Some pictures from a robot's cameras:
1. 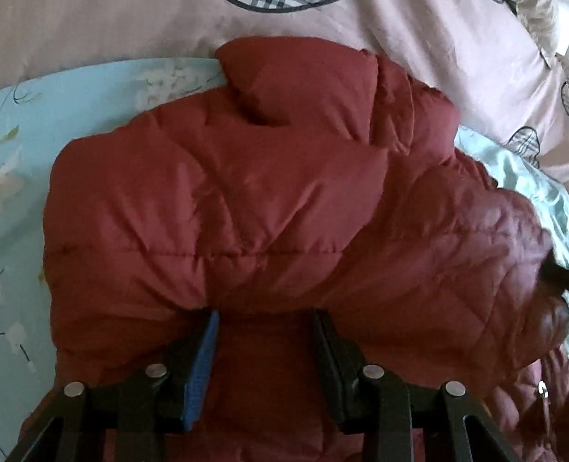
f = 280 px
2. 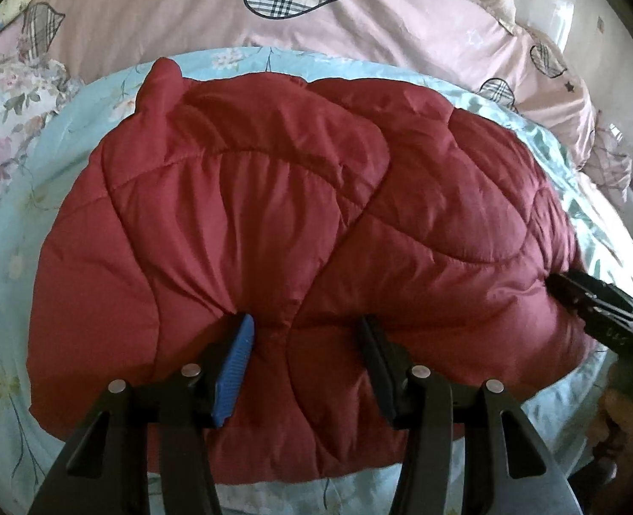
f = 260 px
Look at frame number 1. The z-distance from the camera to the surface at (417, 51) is 274 mm.
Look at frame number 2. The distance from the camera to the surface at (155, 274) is 103 mm.
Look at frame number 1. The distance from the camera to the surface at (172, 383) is 67 mm.
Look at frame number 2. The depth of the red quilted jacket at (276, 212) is 121 mm.
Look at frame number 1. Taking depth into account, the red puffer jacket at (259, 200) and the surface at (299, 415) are 83 mm apart.
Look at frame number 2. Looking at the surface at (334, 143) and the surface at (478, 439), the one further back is the surface at (334, 143).
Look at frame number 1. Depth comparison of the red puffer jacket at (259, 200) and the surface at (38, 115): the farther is the surface at (38, 115).
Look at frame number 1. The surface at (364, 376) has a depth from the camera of 73 mm.
